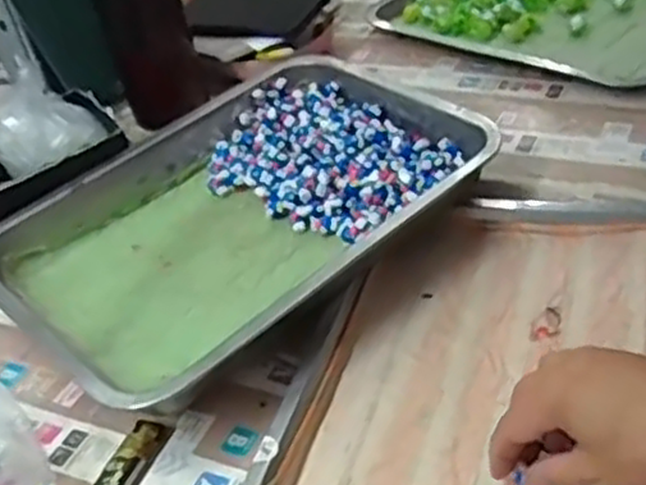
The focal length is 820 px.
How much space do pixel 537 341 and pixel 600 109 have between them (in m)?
0.250

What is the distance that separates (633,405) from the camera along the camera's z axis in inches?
14.34

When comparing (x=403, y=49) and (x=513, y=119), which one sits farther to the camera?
(x=403, y=49)

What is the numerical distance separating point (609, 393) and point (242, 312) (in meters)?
0.288

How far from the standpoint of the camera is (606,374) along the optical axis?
0.384 meters

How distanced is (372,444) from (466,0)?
0.525 meters

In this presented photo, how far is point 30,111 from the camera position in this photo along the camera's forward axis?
65.7 cm

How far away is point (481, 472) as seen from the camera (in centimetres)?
45.6

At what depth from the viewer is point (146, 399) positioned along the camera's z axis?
1.588 feet

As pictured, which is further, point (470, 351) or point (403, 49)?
point (403, 49)

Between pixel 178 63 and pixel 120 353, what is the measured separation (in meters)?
0.314

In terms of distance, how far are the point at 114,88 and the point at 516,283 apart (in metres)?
0.428

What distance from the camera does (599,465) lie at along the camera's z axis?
1.231 ft

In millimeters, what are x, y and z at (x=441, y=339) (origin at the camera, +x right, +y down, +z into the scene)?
(81, 66, 547)

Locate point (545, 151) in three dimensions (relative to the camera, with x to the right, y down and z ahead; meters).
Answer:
(0.180, -0.073, 0.648)

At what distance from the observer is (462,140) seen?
2.095 feet

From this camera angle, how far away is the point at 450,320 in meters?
0.560

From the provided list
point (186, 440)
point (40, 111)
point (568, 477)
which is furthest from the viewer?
point (40, 111)

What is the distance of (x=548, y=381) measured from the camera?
39.7 centimetres

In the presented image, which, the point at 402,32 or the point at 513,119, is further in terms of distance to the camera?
the point at 402,32

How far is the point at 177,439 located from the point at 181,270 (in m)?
0.154

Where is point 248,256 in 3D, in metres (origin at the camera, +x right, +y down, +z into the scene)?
(-0.054, 0.011, 0.630)

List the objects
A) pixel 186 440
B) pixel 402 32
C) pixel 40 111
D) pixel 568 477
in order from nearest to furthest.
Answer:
1. pixel 568 477
2. pixel 186 440
3. pixel 40 111
4. pixel 402 32
